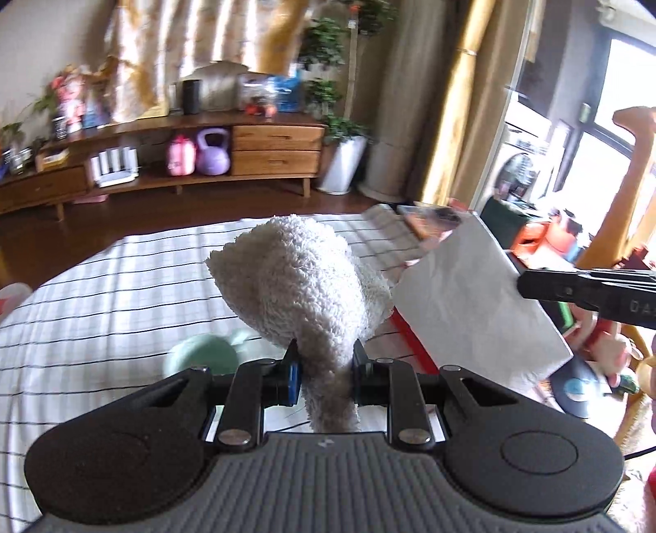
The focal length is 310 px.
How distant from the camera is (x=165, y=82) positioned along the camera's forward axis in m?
1.292

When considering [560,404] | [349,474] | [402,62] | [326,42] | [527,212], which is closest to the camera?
[349,474]

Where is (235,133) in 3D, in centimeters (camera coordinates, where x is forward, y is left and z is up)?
(145.8, 47.2, 73.9)

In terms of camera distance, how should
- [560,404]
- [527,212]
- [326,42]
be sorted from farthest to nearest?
[326,42]
[527,212]
[560,404]

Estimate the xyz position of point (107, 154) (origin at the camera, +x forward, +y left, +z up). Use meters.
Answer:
(1.341, 1.249, 0.681)

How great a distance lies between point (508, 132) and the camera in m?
1.624

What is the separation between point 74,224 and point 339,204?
1.647 meters

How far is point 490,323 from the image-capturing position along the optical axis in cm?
20.9

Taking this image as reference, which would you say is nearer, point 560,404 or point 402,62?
point 560,404

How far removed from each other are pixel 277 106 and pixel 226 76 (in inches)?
15.27

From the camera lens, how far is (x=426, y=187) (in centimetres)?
176.1

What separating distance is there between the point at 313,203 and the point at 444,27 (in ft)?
4.582

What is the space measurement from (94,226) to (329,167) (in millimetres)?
1456

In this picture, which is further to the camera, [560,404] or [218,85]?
[218,85]

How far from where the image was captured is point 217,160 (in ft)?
5.008

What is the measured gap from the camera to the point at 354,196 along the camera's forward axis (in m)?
1.999

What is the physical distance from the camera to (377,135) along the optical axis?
1.833 m

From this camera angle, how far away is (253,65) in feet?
4.629

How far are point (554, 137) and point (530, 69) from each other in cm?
62.4

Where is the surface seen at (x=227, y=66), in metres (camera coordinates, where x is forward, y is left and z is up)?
(1.470, 0.583, 1.238)

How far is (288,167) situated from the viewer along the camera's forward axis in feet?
5.581

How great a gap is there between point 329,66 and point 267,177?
0.786 meters

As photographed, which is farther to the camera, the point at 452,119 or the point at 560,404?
the point at 452,119
